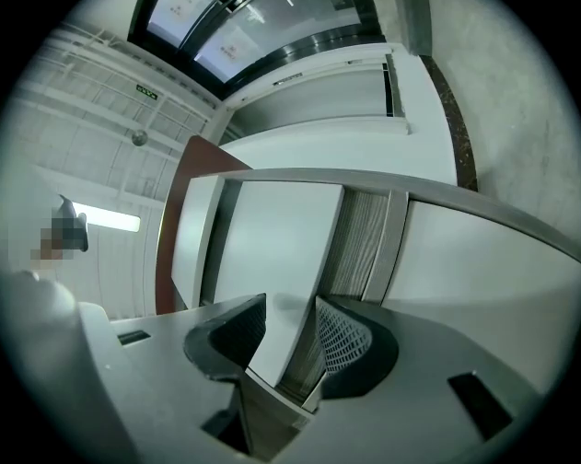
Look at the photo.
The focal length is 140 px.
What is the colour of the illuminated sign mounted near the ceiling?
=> Green.
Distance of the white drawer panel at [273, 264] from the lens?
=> 0.127 m
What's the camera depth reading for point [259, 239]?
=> 0.137 m
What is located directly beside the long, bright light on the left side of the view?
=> A person wearing a dark cap, whose face is pixelated, is next to the light.
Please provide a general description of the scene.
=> The photograph shows a wide-angle, tilted indoor view in which two dark, textured gripper fingers extend towards a piece of furniture with white panels, grey framing and a wood-grain interior. Beyond it are a white surface and dark-framed glass or screens, while a white ceiling with beams and a bright light appears on the left. A person in a dark cap, with a pixelated face, is partly visible at the left edge.
